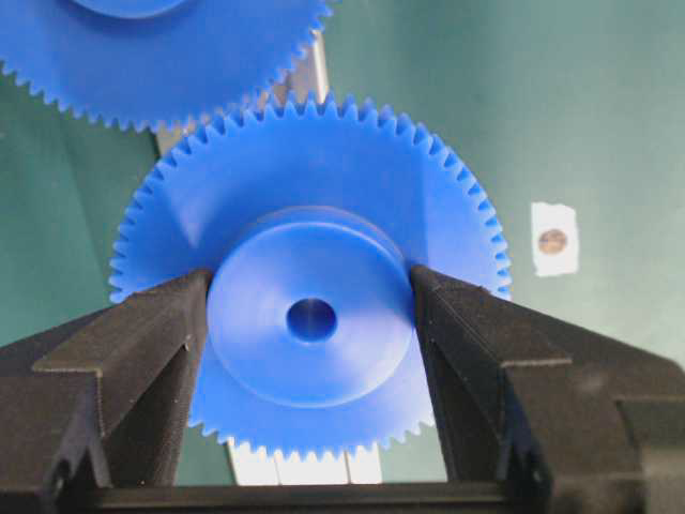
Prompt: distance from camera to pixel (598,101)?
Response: 260 mm, roughly.

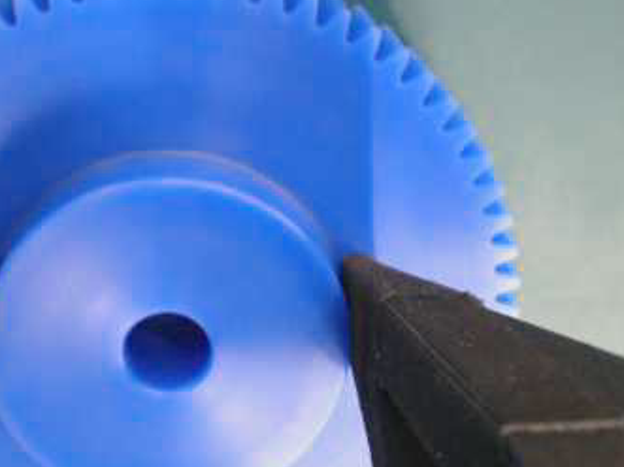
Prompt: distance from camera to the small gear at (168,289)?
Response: 158 mm, roughly.

